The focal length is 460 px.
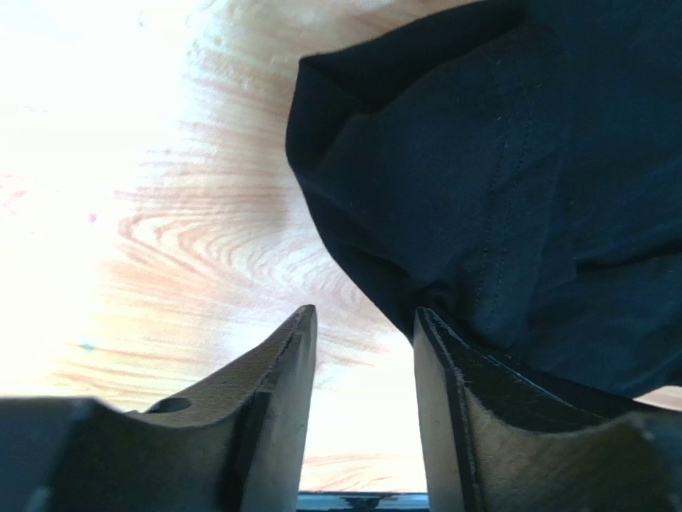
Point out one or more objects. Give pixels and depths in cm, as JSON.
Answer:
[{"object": "cloth", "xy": [569, 181], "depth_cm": 16.9}]

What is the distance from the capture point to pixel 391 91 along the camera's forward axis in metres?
0.138

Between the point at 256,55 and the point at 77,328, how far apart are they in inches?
4.90

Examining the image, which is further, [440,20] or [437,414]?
[440,20]

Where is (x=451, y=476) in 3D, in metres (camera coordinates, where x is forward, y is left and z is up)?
(0.081, -0.020, -0.040)

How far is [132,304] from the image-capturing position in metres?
0.178

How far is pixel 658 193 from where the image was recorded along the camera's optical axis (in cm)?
17.6

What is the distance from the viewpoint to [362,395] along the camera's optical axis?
0.237m

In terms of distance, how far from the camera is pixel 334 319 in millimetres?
201

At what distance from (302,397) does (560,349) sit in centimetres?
15.7

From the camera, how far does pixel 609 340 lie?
0.220 m

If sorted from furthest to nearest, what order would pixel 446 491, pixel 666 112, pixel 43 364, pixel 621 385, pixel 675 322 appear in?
pixel 621 385 > pixel 675 322 > pixel 43 364 > pixel 666 112 > pixel 446 491

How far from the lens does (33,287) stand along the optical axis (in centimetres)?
16.7

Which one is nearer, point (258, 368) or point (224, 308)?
point (258, 368)

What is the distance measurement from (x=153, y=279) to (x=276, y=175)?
6.2cm

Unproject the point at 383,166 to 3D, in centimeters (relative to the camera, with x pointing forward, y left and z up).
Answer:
(13.7, -1.3, 2.7)

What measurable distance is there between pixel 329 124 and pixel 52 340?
137 millimetres

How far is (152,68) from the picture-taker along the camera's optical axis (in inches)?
5.12
